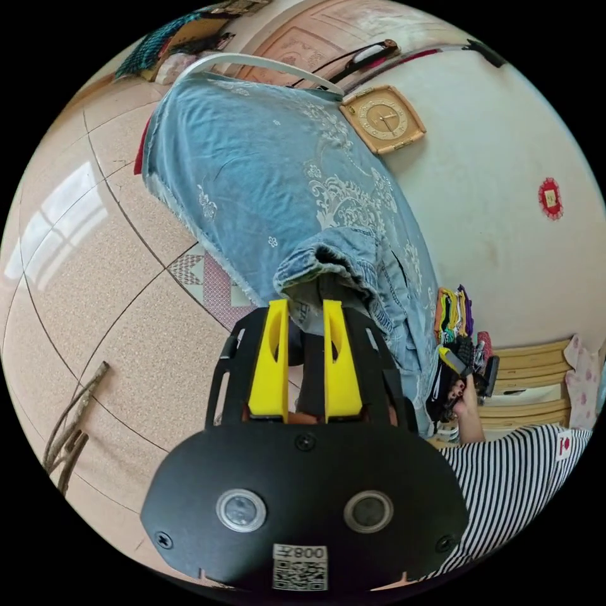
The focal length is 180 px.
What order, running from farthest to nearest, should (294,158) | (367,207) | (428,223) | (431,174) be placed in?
(428,223)
(431,174)
(367,207)
(294,158)

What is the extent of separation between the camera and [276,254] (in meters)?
0.361

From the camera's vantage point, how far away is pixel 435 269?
44.61 inches

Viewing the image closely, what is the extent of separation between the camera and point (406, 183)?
834 mm

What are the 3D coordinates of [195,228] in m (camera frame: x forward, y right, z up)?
(0.448, -0.333, 0.241)

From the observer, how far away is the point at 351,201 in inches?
18.30

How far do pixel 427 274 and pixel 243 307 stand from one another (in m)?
1.117

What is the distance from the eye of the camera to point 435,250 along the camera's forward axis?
103.8 centimetres

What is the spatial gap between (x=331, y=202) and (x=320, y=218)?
0.081 m

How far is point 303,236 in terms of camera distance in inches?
13.13

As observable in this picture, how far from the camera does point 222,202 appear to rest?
0.324m

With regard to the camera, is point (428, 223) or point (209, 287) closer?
point (209, 287)

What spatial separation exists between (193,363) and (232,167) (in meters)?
0.709

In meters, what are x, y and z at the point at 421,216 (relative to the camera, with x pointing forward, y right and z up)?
(0.935, 0.773, 0.600)

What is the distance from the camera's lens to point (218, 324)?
0.721 m

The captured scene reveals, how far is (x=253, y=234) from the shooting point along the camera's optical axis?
35.3 centimetres

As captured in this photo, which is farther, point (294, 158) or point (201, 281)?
point (201, 281)

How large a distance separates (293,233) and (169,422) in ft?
2.850

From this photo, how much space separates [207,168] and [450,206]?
1.263 metres

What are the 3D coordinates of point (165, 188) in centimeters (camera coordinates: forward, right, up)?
(35.8, -42.1, 35.9)

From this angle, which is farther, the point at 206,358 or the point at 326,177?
the point at 206,358

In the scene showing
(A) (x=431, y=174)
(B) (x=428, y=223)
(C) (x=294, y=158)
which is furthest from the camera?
(B) (x=428, y=223)

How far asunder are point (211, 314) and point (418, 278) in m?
1.040
